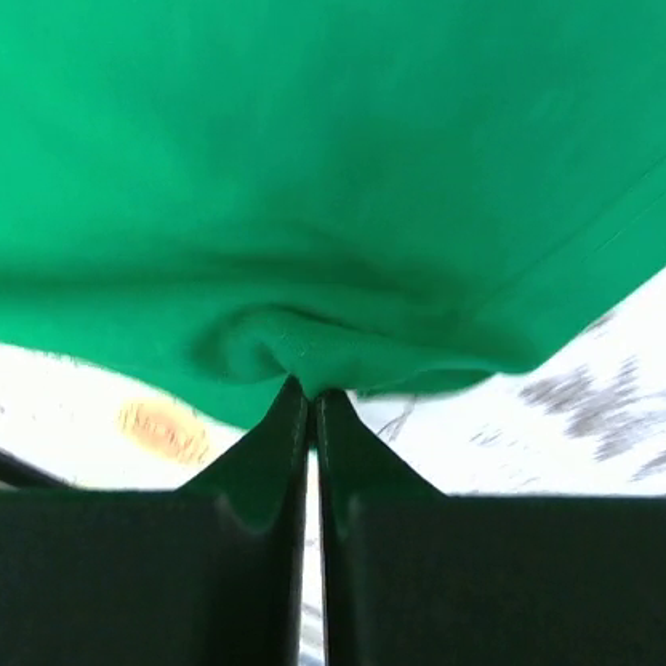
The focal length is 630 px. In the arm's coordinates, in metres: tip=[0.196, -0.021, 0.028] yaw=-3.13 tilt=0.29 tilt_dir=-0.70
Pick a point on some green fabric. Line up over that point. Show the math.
Green fabric: at (210, 154)
Where the gripper would land: (332, 323)
Error right in the picture ≈ -0.028 m
Error up in the picture ≈ 0.046 m
Picture right, in the arm's axes = (cos(yaw), sin(yaw)) = (cos(-3.13), sin(-3.13)) = (-1.000, -0.012)
Picture up, in the arm's axes = (-sin(yaw), cos(yaw)) = (0.012, -1.000)
Move = error right * picture right + error up * picture up = -0.028 * (-1.000, -0.012) + 0.046 * (0.012, -1.000) = (0.029, -0.046) m
Goal = tip + move = (0.196, -0.021) + (0.029, -0.046) = (0.225, -0.067) m
Length of the move = sqrt(0.029^2 + (-0.046)^2) = 0.054 m
Lined up to begin with (within 0.02 m)? 0.054 >= 0.02, so no
